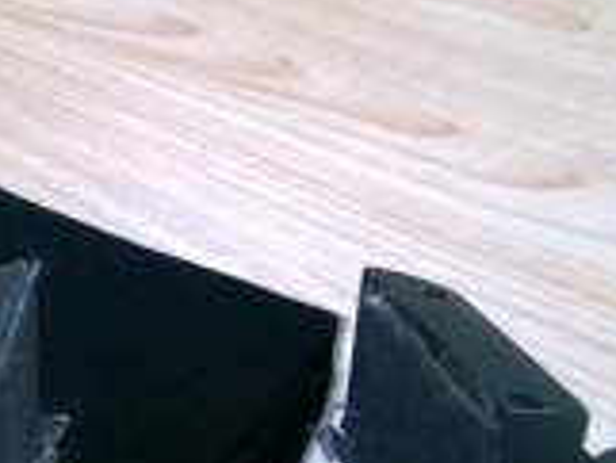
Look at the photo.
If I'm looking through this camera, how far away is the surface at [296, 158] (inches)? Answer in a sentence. From the viewpoint of this photo, the surface at [296, 158] is 8.9 in away.
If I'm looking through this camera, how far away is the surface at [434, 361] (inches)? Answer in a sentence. From the viewpoint of this photo, the surface at [434, 361] is 3.5 in away.
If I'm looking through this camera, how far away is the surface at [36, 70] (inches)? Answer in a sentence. From the viewpoint of this photo, the surface at [36, 70] is 9.8 in away.
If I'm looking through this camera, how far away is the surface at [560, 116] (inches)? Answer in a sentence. From the viewpoint of this photo, the surface at [560, 116] is 9.4 in away.
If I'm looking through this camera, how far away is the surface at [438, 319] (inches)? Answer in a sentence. From the viewpoint of this photo, the surface at [438, 319] is 3.7 in away.
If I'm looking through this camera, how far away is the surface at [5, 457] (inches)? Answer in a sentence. From the viewpoint of this photo, the surface at [5, 457] is 3.1 in away.
